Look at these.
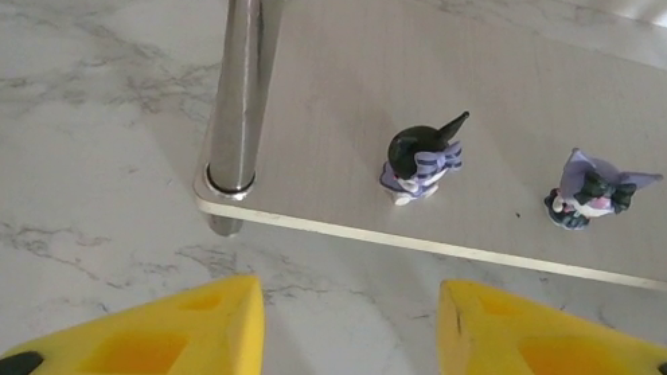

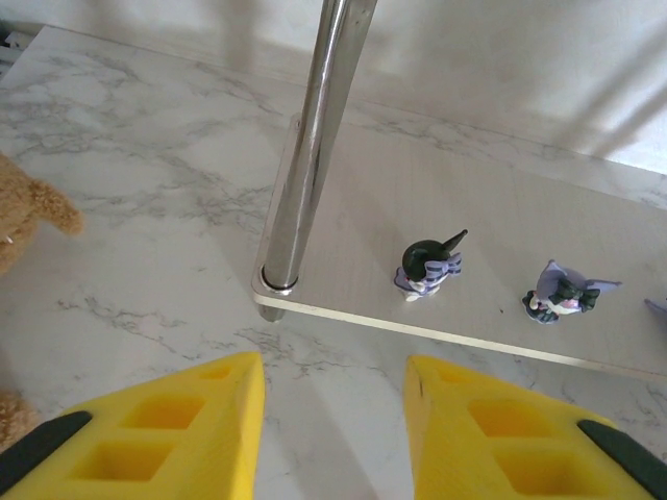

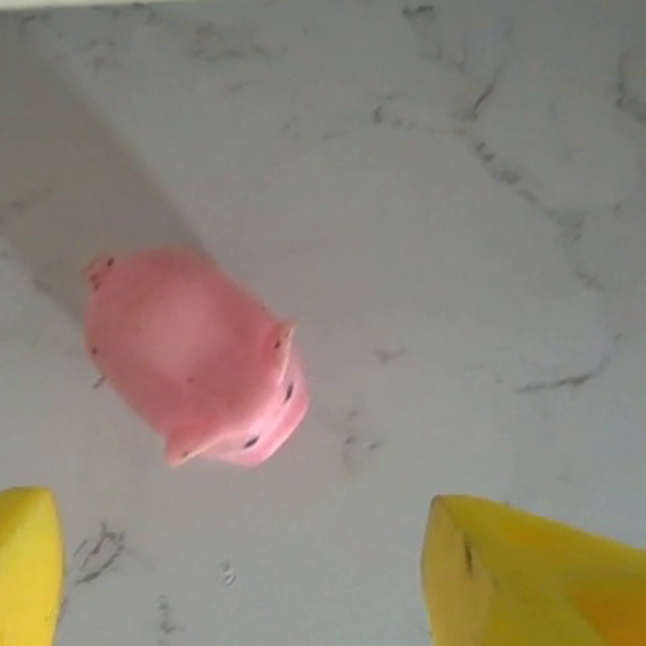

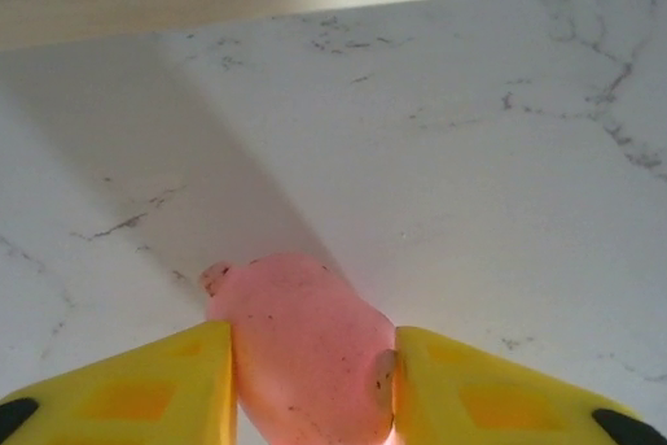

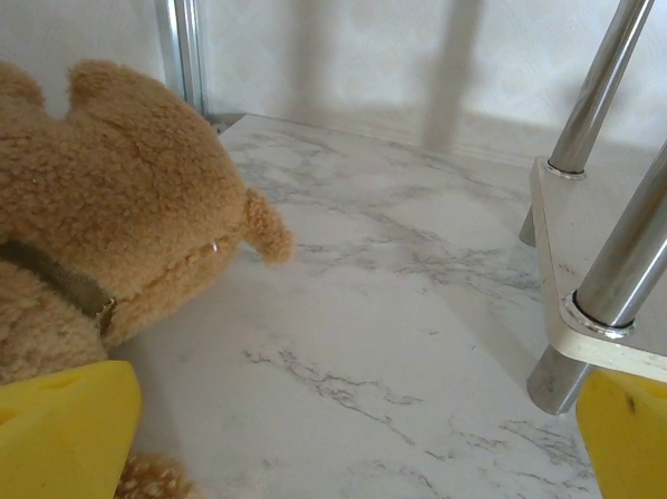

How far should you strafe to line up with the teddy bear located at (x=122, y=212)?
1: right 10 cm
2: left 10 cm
2
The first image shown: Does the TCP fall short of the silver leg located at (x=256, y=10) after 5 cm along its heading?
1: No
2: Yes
2
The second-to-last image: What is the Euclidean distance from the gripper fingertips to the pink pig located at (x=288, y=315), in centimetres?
1 cm
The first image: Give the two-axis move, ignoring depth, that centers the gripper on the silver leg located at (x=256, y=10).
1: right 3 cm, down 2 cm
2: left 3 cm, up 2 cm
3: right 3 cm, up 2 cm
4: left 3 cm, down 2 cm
2
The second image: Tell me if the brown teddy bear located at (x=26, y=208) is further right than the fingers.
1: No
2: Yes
1
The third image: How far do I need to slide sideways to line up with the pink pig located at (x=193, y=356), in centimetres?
left 1 cm
